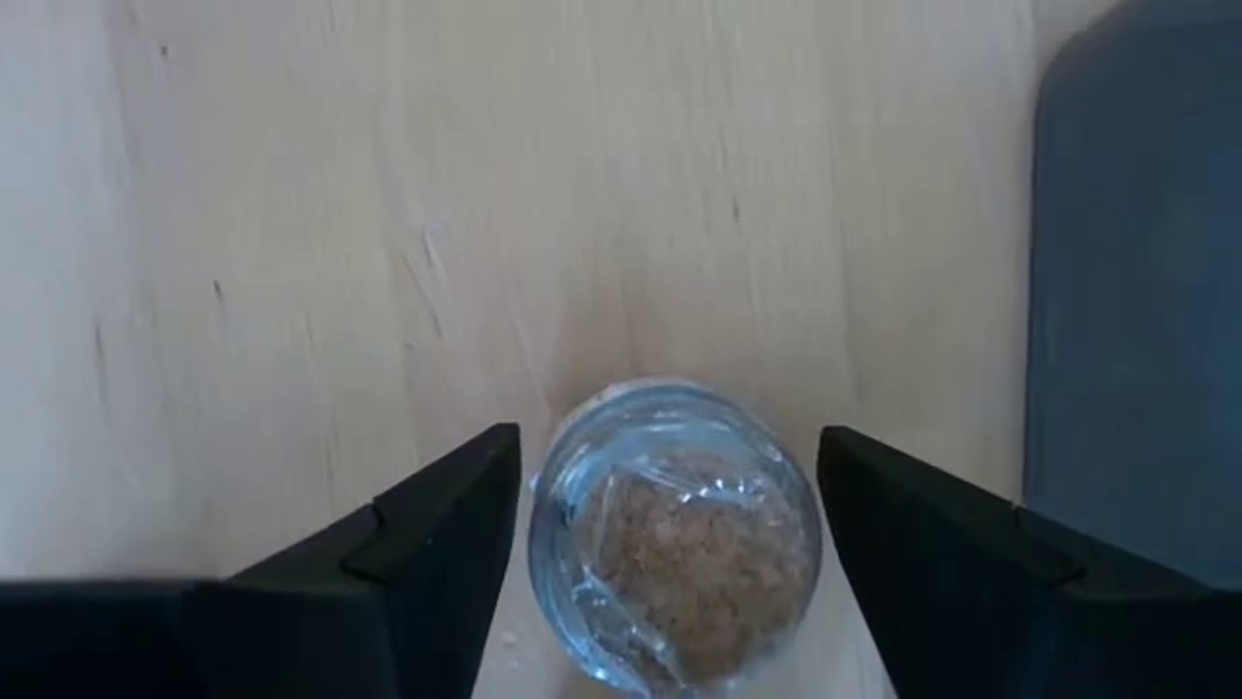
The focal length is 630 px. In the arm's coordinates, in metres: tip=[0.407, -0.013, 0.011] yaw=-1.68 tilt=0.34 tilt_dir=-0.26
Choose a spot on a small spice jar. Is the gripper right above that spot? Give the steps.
Small spice jar: pixel (674, 521)
Where the gripper would land: (678, 453)
Error right in the picture ≈ -0.003 m
Error up in the picture ≈ -0.005 m
Picture right, in the arm's axes = (cos(yaw), sin(yaw)) = (cos(-1.68), sin(-1.68)) = (-0.109, -0.994)
Picture up, in the arm's axes = (-sin(yaw), cos(yaw)) = (0.994, -0.109)
Move = error right × picture right + error up × picture up = -0.003 × (-0.109, -0.994) + (-0.005) × (0.994, -0.109) = (-0.005, 0.004) m
New position = tip + move = (0.407, -0.013) + (-0.005, 0.004) = (0.402, -0.009) m
Distance to move = √((-0.005)² + 0.004²) = 0.006 m
Lined up (within 0.02 m)? 0.006 < 0.02, so yes
